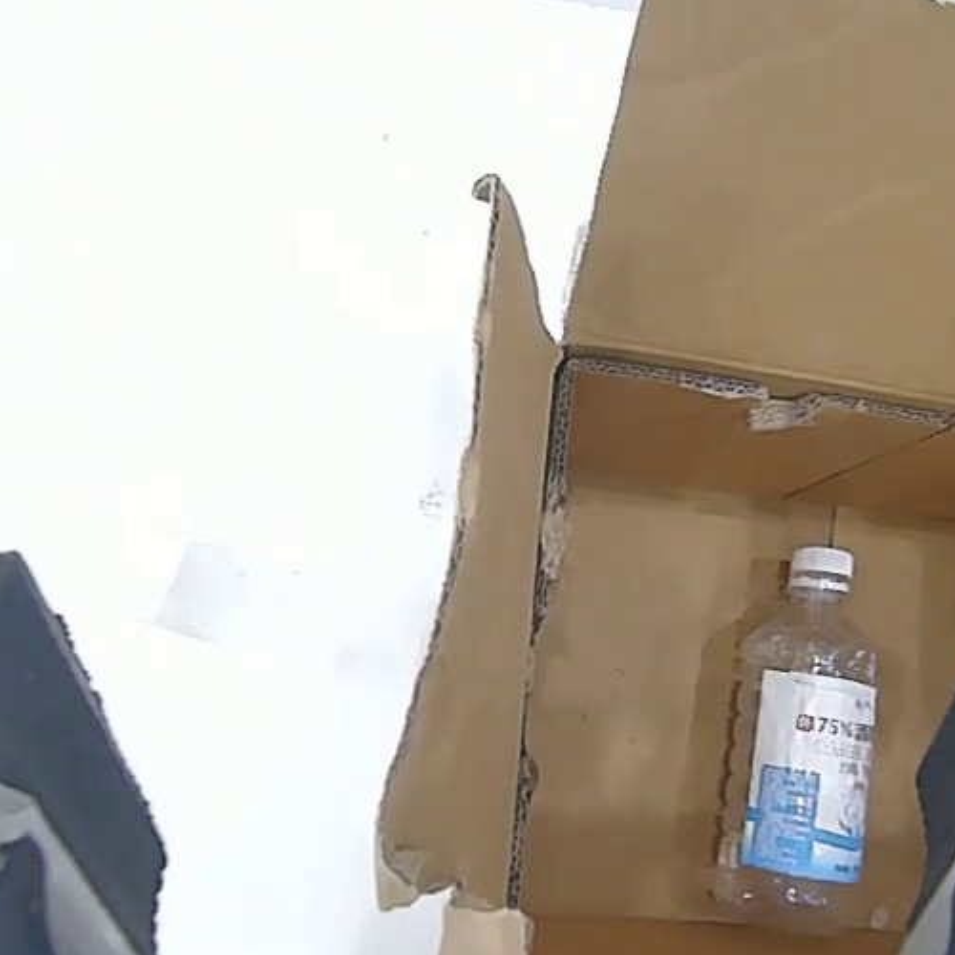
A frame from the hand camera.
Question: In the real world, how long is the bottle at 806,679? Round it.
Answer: 18cm.

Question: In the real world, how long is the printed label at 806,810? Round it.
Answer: 9cm.

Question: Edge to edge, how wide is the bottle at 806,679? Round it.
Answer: 6cm.

